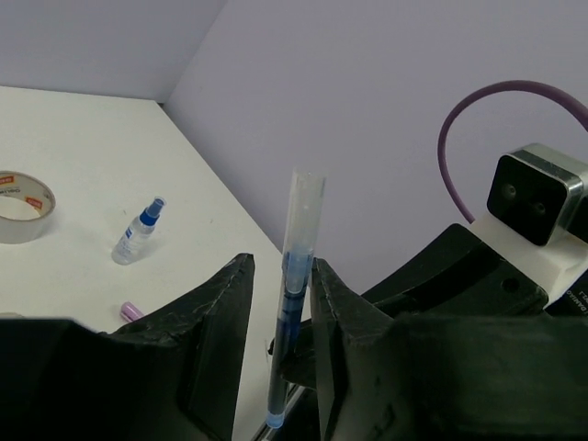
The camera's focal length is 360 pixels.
* **depth of the spot at pixel (423, 30):** 64 cm
* **true distance the spot at pixel (555, 250) to the spot at pixel (423, 30):** 59 cm
* **distance from camera to the spot at pixel (185, 33):** 79 cm
* **camera depth of the spot at pixel (287, 96):** 78 cm
* **depth margin the spot at pixel (175, 186) over the spot at pixel (38, 213):** 24 cm
